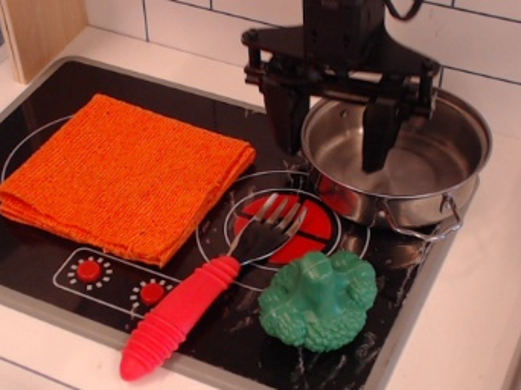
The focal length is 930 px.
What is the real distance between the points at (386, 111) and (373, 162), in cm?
3.6
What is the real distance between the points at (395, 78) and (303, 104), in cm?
6.4
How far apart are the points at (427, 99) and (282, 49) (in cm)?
7.7
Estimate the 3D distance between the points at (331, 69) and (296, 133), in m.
0.061
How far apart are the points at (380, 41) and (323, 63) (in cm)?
3.3
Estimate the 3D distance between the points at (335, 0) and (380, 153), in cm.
9.2
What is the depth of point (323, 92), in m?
0.480
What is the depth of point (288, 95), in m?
0.481
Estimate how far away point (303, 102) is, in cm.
50.9
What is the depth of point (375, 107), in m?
0.461
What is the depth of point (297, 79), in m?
0.481
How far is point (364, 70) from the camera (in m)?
0.454
